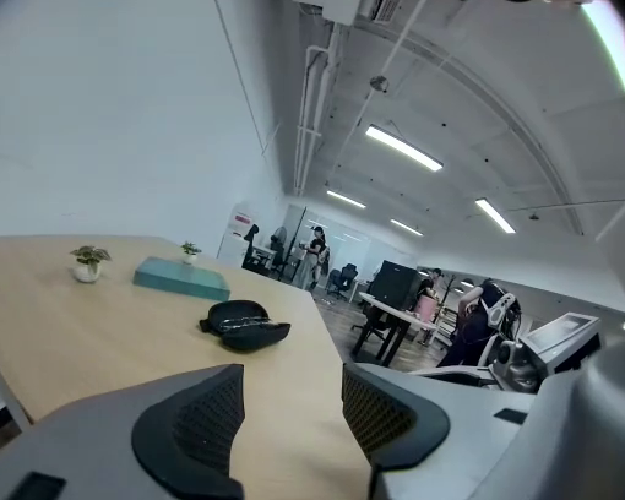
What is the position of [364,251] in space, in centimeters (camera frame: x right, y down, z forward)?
(145.8, 3.8, 513.9)

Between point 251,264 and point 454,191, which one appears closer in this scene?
point 251,264

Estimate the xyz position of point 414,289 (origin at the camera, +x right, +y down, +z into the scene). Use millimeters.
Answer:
(1239, 454, 2069)

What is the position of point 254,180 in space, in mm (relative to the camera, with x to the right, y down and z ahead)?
(-870, -1077, 2691)

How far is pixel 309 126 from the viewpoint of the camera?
2688 millimetres

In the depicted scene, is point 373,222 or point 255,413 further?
point 373,222

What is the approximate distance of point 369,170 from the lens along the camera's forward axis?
4717 mm

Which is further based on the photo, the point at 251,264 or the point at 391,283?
the point at 251,264

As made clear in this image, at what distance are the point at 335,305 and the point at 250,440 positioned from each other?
4355mm

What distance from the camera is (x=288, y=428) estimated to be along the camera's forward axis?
0.538 feet

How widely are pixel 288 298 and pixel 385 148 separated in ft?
13.552

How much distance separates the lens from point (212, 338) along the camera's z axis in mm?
285

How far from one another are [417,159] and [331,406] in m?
3.173

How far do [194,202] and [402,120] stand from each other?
11.370ft

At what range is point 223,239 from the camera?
2225mm

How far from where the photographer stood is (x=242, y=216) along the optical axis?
2.311 meters

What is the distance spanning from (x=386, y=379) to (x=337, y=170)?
5676 millimetres

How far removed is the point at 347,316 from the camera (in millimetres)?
3744

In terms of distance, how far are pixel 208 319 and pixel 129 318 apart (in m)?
0.148

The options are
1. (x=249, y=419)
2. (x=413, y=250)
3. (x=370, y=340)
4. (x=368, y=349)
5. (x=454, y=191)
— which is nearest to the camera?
(x=249, y=419)

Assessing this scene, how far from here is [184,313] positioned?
32.4cm

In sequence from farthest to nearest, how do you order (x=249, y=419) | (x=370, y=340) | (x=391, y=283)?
(x=370, y=340)
(x=391, y=283)
(x=249, y=419)

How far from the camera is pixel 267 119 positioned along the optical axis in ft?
7.402
